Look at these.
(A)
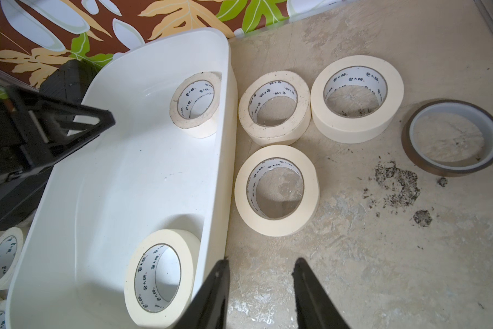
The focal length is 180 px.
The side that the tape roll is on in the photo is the right.
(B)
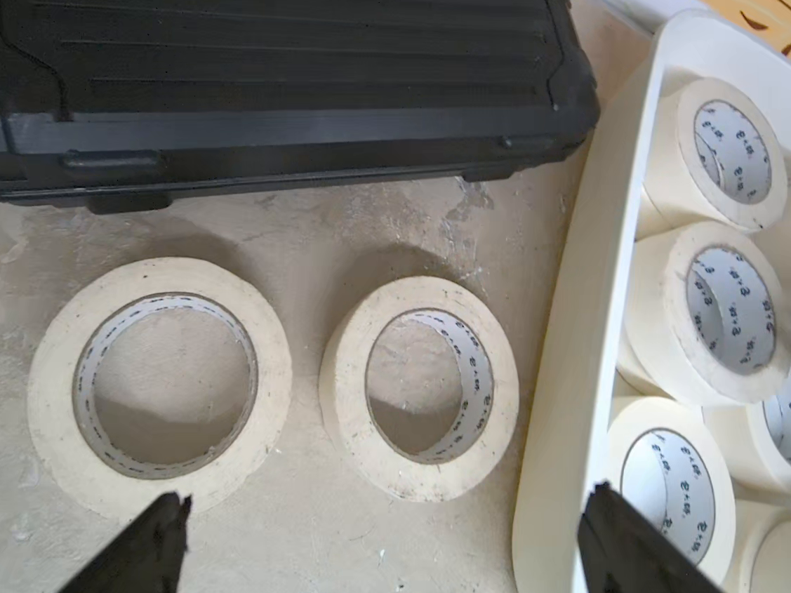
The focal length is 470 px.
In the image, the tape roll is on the left.
